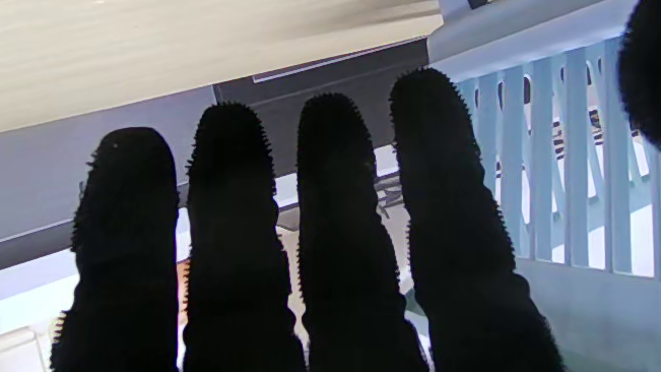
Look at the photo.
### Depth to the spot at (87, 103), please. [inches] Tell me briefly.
The distance from the camera to the spot at (87, 103) is 17.7 in.

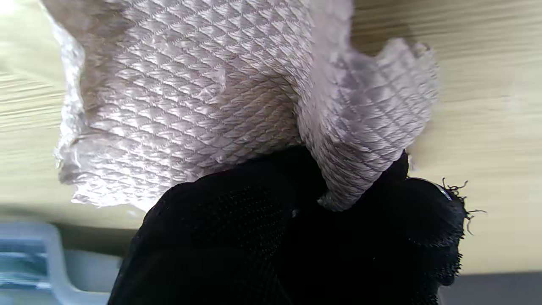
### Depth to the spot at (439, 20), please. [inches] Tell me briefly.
The distance from the camera to the spot at (439, 20) is 2.6 in.

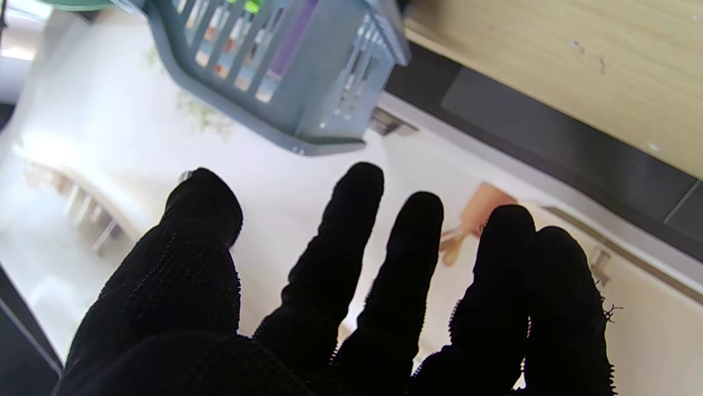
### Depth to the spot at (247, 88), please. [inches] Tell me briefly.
The distance from the camera to the spot at (247, 88) is 10.7 in.

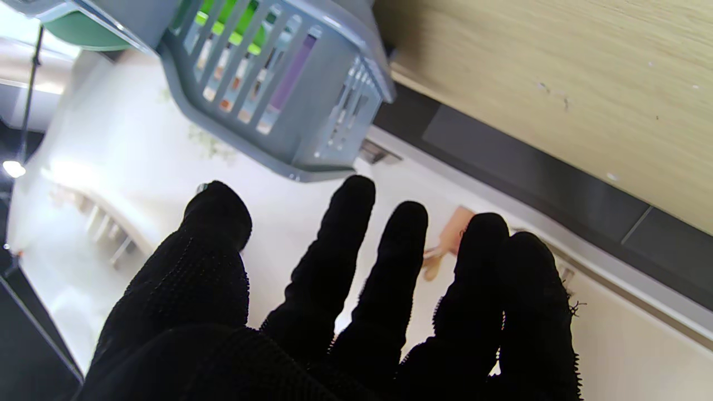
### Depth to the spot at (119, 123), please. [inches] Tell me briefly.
The distance from the camera to the spot at (119, 123) is 36.2 in.

